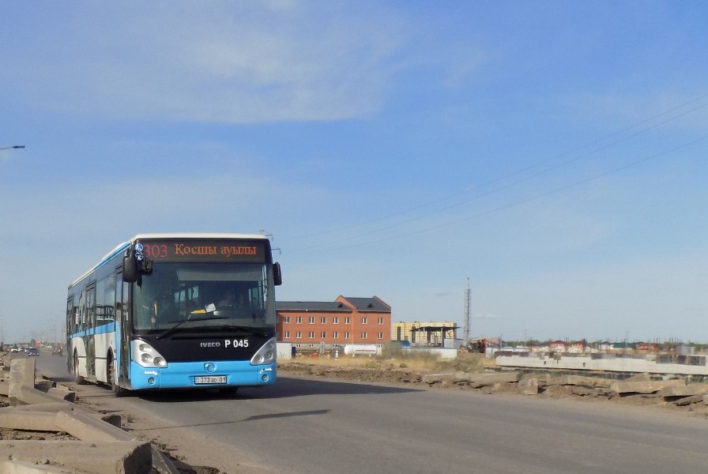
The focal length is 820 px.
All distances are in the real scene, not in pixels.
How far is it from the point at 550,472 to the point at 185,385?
31.5ft

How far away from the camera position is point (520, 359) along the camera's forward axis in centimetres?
3712

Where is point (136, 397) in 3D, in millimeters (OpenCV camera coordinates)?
(-5038, 3727, 18669)

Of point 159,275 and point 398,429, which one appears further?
point 159,275

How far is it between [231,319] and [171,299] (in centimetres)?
128

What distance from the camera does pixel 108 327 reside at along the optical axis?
19.1 meters

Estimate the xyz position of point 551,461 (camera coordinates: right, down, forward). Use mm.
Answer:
(2104, 2402, 8904)

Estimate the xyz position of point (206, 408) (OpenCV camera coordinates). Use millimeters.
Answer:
(-2844, 3305, 15653)

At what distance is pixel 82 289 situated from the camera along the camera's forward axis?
2518cm

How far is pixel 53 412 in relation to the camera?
28.5 feet

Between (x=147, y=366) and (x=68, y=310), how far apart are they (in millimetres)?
16178

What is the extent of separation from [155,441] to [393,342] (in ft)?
200

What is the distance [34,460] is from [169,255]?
11332 mm

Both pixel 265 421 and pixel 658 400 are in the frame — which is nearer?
pixel 265 421

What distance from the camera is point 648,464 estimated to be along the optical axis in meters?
8.80

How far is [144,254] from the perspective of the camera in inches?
649

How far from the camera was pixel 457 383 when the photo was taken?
23.4 meters

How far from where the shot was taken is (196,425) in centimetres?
1256

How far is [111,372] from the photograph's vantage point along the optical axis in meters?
18.8

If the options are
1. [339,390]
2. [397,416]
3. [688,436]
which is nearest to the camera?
[688,436]

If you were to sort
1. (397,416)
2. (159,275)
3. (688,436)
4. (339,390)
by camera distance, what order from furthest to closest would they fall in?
(339,390) > (159,275) > (397,416) > (688,436)

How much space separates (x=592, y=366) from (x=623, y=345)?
40.4 meters

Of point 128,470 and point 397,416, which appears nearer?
point 128,470
